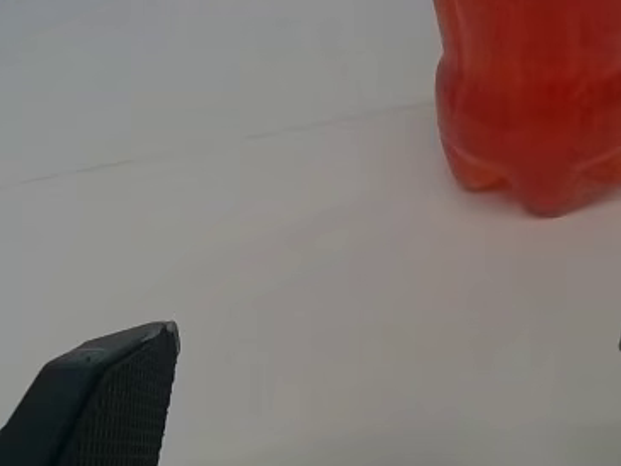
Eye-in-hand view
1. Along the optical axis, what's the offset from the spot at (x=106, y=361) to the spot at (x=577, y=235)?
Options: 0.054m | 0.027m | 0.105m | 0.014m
0.105m
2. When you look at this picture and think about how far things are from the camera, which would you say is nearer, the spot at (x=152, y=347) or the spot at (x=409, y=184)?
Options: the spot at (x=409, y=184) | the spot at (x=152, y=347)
the spot at (x=152, y=347)
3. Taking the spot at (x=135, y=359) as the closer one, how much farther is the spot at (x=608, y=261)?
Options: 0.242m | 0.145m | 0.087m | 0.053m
0.087m
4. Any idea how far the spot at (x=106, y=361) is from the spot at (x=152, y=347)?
0.014m
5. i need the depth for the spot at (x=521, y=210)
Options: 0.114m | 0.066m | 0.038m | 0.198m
0.198m
